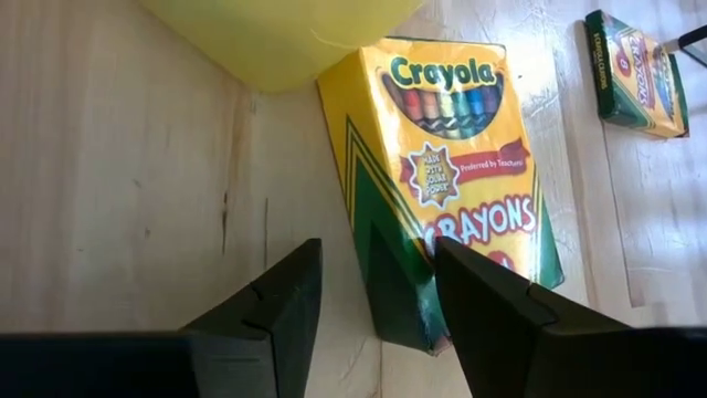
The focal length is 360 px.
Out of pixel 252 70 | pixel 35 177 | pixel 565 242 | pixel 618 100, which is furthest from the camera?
pixel 618 100

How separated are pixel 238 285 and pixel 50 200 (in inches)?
1.99

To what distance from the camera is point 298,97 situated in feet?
0.41

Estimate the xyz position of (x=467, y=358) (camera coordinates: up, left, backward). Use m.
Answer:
(-0.038, -0.028, -0.085)

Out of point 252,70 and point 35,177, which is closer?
point 35,177

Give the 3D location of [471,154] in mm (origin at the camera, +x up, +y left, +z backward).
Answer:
(15, -41, -123)

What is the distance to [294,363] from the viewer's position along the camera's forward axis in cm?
7.2

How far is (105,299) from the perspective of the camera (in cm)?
8.9

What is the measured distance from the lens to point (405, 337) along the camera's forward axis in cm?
11.0

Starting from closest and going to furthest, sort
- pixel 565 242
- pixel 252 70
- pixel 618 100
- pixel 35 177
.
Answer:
1. pixel 35 177
2. pixel 252 70
3. pixel 565 242
4. pixel 618 100

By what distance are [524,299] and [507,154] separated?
0.08 m

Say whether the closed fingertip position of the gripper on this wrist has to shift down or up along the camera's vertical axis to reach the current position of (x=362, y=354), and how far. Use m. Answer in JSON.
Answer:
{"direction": "down", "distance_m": 0.034}

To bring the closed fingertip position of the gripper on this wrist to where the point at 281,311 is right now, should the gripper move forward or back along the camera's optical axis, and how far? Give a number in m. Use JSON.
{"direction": "back", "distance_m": 0.046}

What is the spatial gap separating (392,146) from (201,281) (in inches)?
2.63

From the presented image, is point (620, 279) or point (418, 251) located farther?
point (620, 279)

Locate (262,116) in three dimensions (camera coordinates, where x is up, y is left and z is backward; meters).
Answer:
(0.026, 0.029, -0.117)

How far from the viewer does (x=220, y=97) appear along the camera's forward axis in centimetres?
11.1

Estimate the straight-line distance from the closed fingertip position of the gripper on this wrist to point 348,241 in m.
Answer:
0.02

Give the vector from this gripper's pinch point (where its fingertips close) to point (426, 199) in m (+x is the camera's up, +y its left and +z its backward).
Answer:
(0.018, -0.013, -0.001)

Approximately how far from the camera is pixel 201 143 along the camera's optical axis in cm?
10.6

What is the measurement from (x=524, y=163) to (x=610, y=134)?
14.1 cm

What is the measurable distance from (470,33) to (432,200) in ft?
0.36

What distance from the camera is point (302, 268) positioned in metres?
0.08

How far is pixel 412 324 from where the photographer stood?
0.347ft

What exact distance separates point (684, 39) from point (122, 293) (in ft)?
1.47

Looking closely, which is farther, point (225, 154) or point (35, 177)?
point (225, 154)

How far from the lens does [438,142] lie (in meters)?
0.12
